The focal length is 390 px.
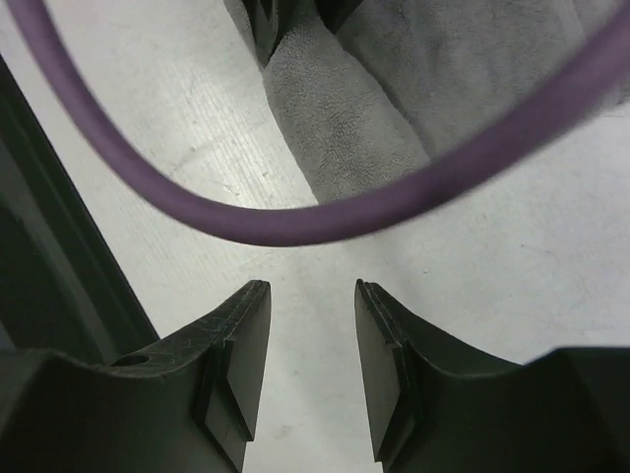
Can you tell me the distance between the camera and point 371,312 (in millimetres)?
116

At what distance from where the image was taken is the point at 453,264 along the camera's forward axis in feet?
0.922

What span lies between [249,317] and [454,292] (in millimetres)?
214

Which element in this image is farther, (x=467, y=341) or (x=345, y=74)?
(x=467, y=341)

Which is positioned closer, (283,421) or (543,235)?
(543,235)

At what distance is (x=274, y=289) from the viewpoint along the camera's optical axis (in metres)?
0.305

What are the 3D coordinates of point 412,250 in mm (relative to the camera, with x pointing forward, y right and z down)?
(284, 73, 11)

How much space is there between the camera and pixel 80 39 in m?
0.301

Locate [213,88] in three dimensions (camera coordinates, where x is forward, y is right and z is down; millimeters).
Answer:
(290, -75, -110)

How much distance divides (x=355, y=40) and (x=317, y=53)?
71 mm

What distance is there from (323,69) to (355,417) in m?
0.258

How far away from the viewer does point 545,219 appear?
10.49 inches

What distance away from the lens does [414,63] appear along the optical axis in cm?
26.5

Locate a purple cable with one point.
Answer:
[296,222]

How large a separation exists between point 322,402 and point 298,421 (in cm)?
2.7

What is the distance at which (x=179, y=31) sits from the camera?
11.32 inches

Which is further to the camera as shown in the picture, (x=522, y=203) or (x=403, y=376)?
(x=522, y=203)

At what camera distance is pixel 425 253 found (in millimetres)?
283
